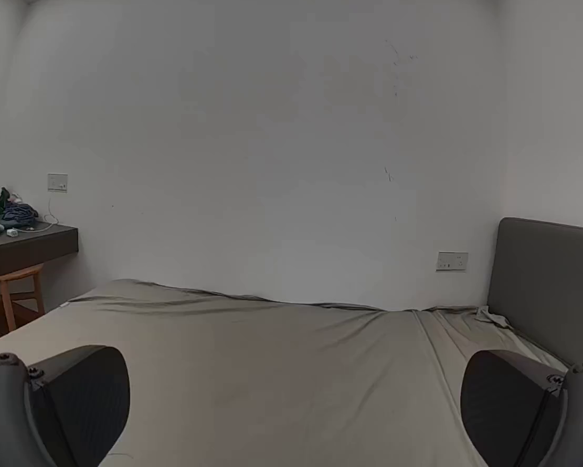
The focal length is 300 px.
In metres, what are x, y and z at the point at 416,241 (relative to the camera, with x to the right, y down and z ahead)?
(0.597, 0.045, 1.346)

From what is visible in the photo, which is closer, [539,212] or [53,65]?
[539,212]

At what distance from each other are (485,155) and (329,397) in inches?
52.08

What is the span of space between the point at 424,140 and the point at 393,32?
0.575m

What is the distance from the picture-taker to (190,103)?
1.283 metres

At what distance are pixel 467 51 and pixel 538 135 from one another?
58.0cm

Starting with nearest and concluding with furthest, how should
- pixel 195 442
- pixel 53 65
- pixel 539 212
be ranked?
pixel 195 442
pixel 539 212
pixel 53 65

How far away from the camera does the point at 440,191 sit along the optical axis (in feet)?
4.287

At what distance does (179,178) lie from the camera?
1.337m

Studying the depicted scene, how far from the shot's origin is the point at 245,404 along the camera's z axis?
0.681 metres

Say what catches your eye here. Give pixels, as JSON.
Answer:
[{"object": "wooden stool", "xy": [10, 293]}]

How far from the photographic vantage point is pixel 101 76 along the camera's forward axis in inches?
49.96

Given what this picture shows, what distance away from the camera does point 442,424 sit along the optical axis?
0.594 m

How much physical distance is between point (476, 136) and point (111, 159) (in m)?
1.868

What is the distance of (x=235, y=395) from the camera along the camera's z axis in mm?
712

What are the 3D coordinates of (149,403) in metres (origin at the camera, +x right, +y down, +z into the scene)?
(-0.351, 0.426, 0.616)

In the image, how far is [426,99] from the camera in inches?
48.90

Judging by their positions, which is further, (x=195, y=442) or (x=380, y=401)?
(x=380, y=401)
